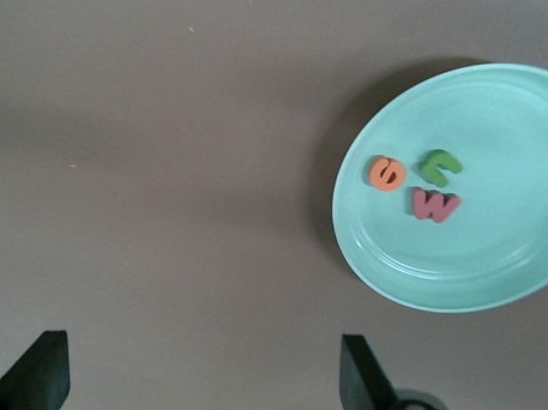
<question>How much should the claw move across and up or down to aim at the blue plate seen at (533, 140)?</question>
<answer>Right: 0.225 metres, up: 0.065 metres.</answer>
<question>Given the gripper's current pointing direction, how far ahead of the fingertips is the blue plate seen at (533, 140)?</question>
<answer>About 0.176 metres.</answer>
